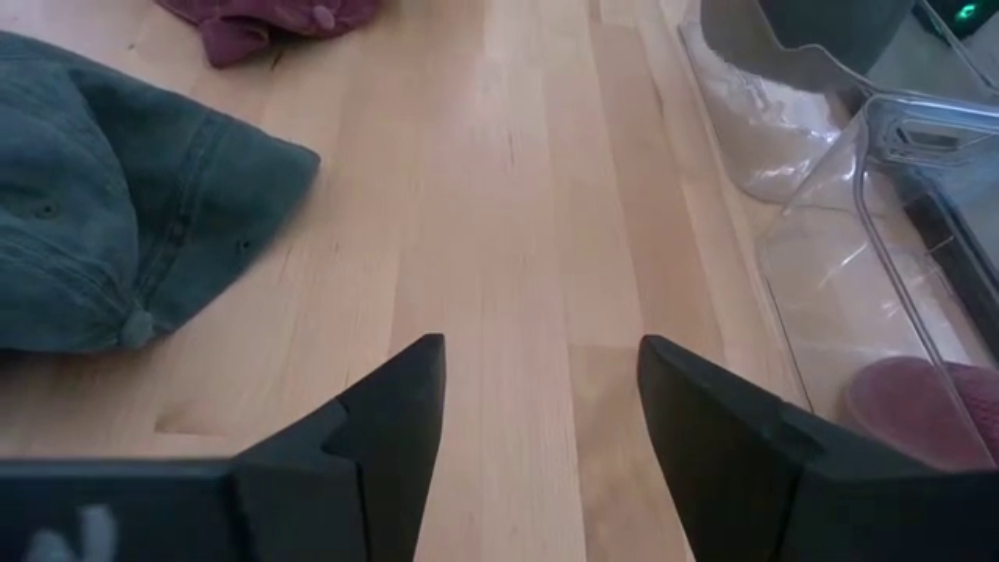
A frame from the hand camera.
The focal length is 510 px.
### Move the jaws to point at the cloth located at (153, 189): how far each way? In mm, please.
left by 184; up by 11

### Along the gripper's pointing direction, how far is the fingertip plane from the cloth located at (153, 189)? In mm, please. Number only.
157

